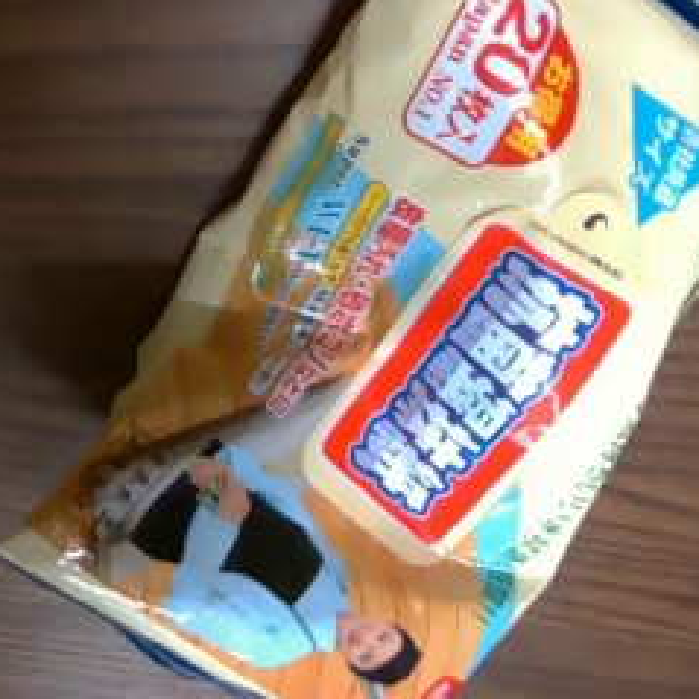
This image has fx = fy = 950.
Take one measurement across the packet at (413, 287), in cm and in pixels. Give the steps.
Physical size ≈ 11.1 cm
Edges: (252, 183), (630, 428)
Size in the image = √((630 - 252)² + (428 - 183)²) = 450 px
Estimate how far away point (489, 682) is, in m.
0.311
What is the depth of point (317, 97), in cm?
21.9
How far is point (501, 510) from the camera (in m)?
0.244
